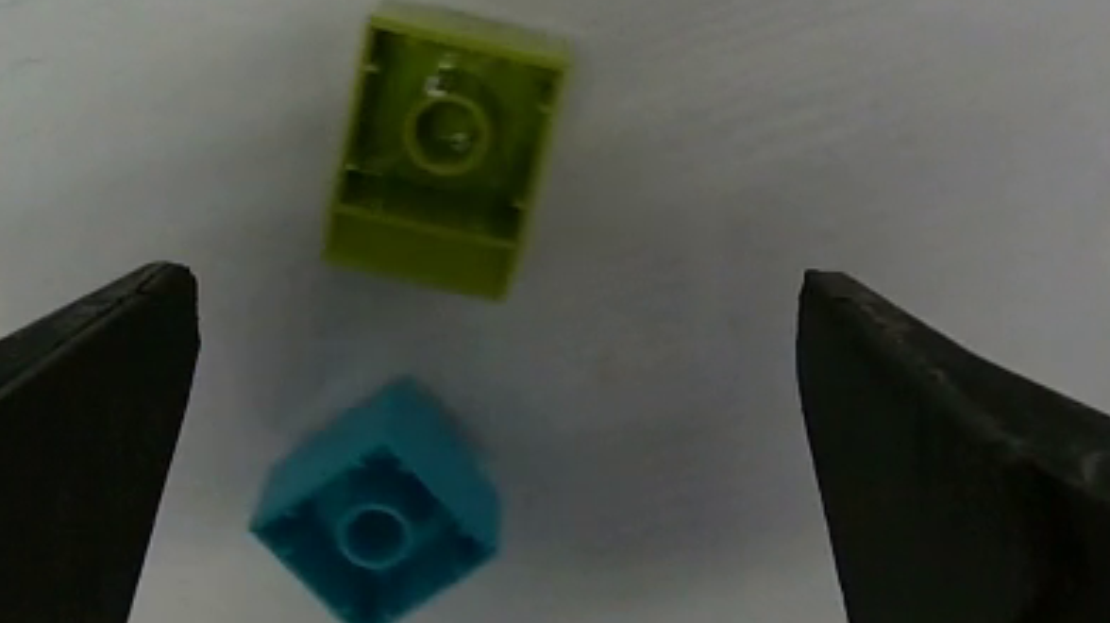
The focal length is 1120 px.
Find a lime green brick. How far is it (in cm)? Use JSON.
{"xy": [454, 103], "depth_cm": 17.3}
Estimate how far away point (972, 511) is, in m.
0.089
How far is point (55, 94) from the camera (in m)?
0.192
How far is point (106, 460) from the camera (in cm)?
12.0
